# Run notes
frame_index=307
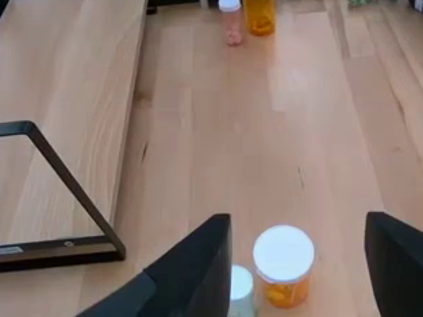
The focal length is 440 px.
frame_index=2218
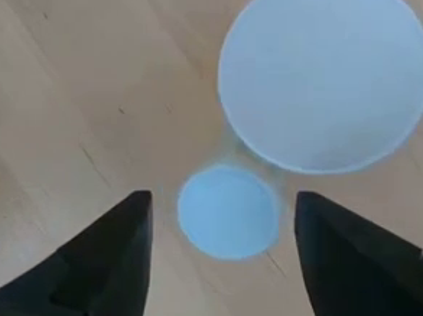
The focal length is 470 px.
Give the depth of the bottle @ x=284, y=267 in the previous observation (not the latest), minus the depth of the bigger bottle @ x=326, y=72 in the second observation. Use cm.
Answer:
22 cm
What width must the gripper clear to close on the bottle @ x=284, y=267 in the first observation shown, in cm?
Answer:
about 4 cm
